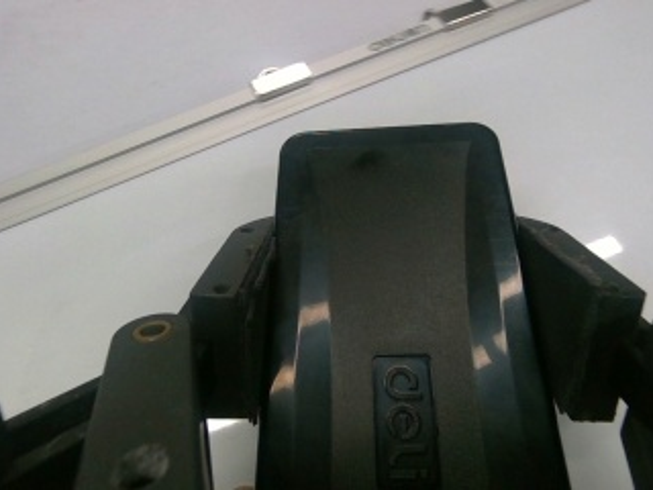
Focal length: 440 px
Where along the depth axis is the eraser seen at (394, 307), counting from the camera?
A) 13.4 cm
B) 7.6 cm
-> B
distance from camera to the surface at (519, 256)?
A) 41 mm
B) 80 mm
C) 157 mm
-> B
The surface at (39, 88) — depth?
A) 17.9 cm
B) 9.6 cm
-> A
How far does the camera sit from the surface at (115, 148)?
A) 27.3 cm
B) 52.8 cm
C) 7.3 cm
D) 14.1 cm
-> D
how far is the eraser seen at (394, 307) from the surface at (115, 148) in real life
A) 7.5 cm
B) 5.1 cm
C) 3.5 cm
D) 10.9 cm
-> D
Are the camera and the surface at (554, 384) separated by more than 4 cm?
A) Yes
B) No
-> A
